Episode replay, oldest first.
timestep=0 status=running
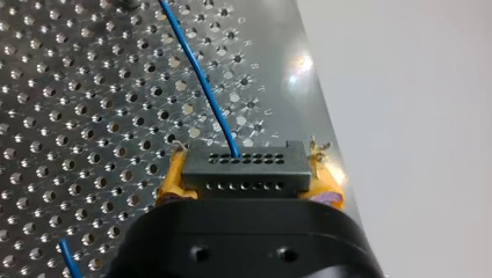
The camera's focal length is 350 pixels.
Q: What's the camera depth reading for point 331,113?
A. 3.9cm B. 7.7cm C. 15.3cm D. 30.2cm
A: D.
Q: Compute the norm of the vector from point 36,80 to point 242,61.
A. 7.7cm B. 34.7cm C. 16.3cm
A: C.
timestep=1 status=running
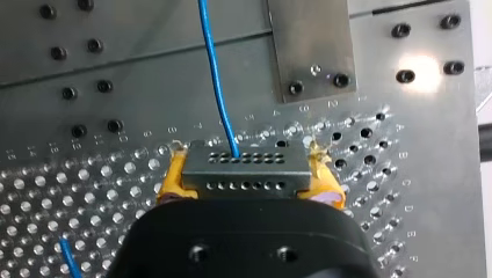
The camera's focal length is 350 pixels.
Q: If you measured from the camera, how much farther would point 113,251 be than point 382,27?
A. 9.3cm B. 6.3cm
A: B.
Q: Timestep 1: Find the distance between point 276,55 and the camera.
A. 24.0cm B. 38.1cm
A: A.
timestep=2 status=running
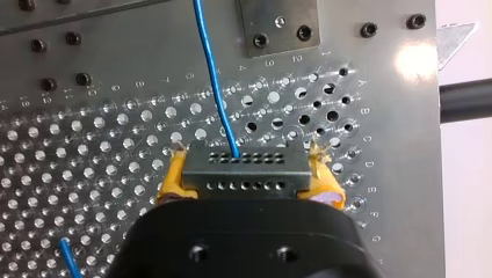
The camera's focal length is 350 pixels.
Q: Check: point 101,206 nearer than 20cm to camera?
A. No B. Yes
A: A.
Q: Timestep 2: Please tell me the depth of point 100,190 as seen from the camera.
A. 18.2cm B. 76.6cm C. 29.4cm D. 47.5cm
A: C.
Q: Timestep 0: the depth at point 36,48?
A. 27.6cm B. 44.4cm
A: A.
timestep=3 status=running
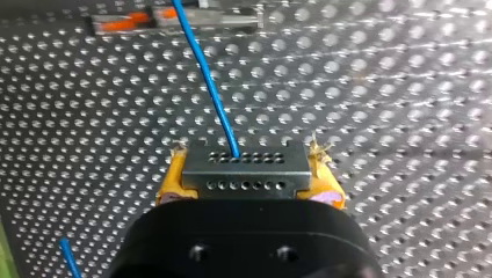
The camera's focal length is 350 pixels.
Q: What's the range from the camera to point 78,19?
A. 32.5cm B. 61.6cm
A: A.
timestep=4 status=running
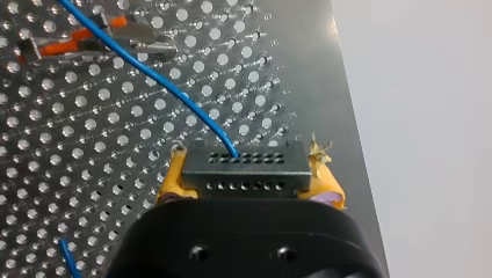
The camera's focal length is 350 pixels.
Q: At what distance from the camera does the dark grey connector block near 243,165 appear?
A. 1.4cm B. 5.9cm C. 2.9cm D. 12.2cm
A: D.
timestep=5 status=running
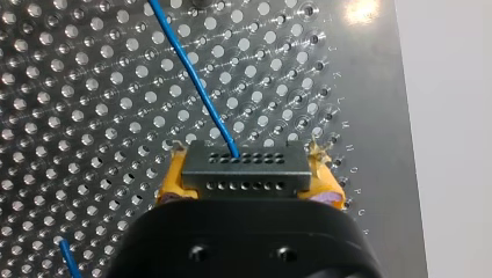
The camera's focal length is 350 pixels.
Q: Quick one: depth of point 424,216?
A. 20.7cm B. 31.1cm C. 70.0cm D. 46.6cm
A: B.
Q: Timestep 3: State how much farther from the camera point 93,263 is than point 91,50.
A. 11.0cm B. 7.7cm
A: A.
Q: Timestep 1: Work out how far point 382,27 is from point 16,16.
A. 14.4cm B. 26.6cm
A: B.
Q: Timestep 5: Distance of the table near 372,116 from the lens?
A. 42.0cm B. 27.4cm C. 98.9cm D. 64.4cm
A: B.
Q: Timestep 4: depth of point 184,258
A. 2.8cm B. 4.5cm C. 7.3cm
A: C.
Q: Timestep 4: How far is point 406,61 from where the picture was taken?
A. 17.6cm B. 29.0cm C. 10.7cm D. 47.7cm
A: B.
